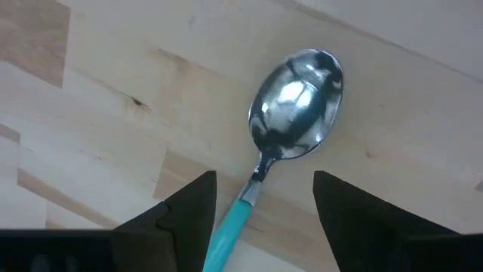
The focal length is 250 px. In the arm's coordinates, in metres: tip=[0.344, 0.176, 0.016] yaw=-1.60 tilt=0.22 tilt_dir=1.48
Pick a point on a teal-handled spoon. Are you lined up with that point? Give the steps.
Teal-handled spoon: pixel (281, 136)
Where the gripper would land: (271, 161)
Offset right in the picture ≈ 0.005 m
Offset up in the picture ≈ 0.016 m
Picture right, in the arm's axes = (cos(yaw), sin(yaw)) = (cos(-1.60), sin(-1.60)) = (-0.029, -1.000)
Picture up, in the arm's axes = (-sin(yaw), cos(yaw)) = (1.000, -0.029)
Move = offset right × picture right + offset up × picture up = 0.005 × (-0.029, -1.000) + 0.016 × (1.000, -0.029) = (0.016, -0.005) m
Target = tip + move = (0.344, 0.176) + (0.016, -0.005) = (0.360, 0.171) m
Distance to move = √(0.016² + (-0.005)²) = 0.017 m
Lined up (within 0.02 m)? 0.017 < 0.02, so yes
